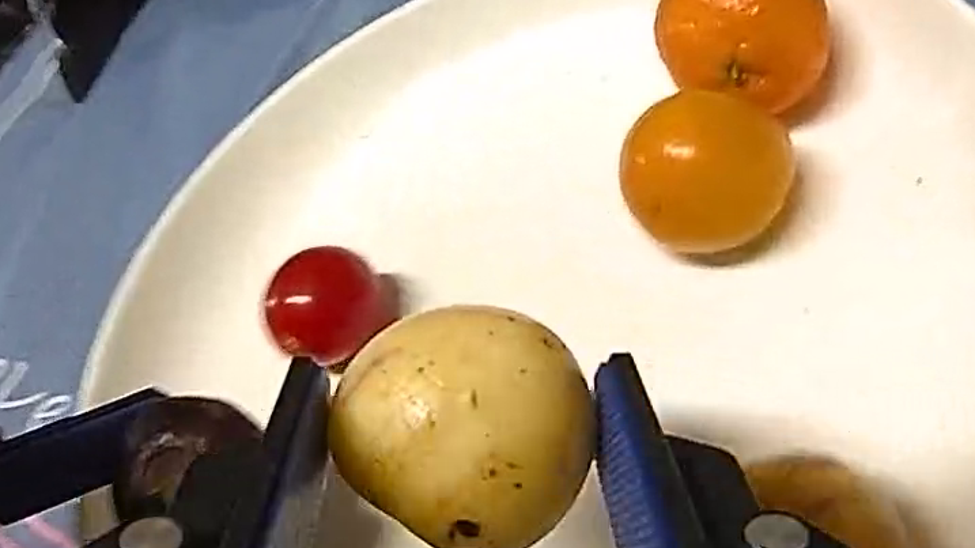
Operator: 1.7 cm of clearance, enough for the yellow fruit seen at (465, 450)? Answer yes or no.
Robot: no
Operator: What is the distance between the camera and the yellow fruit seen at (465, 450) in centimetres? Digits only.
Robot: 10.5
